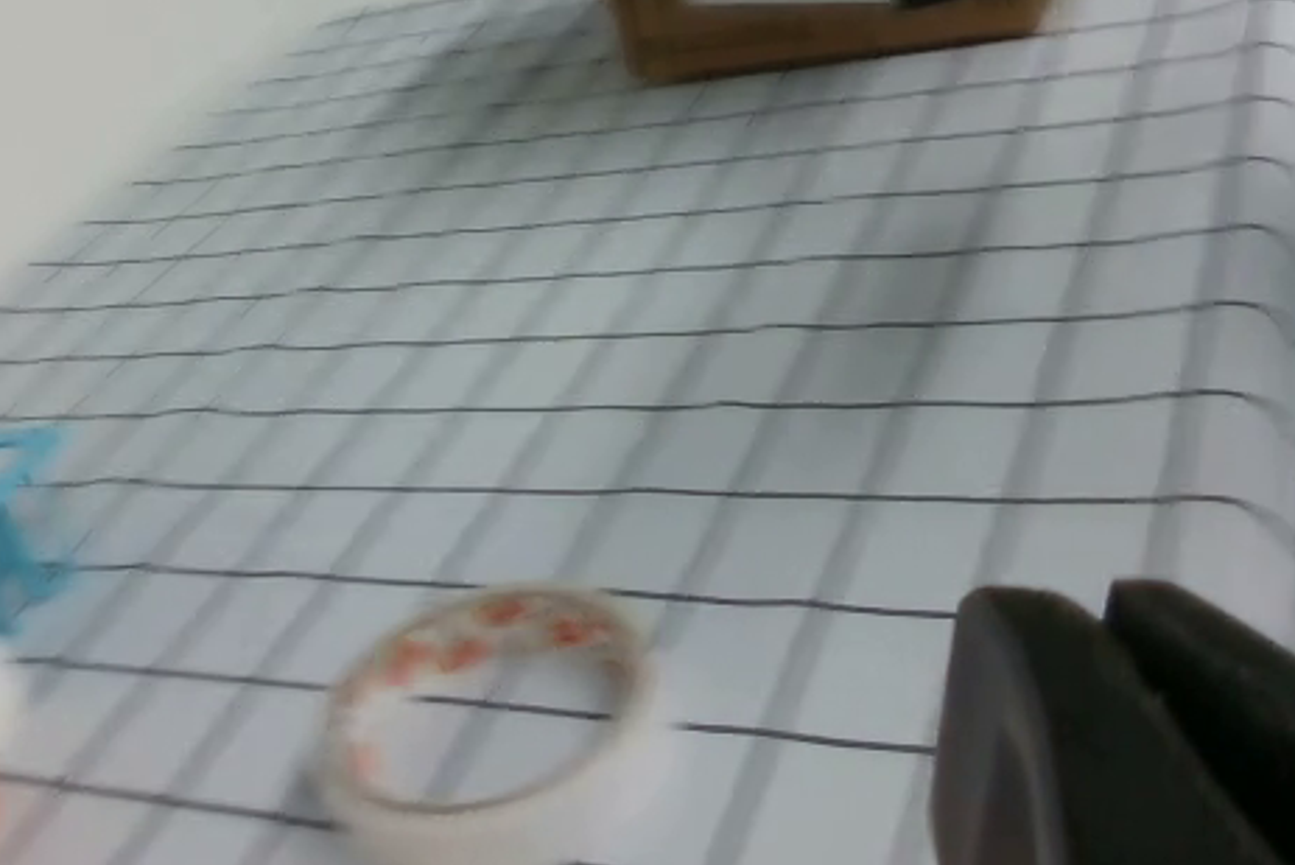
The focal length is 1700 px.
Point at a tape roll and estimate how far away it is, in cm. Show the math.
Pixel: (448, 846)
Endpoints: (325, 799), (656, 677)
Apparent size = √((656 − 325)² + (799 − 677)²) = 353 px
Real size ≈ 8.7 cm
Depth = focal length × real size / apparent size = 1700 × 8.7 / 353 = 41.9 cm
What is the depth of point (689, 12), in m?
0.819
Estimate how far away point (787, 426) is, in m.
0.535
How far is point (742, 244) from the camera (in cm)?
66.1
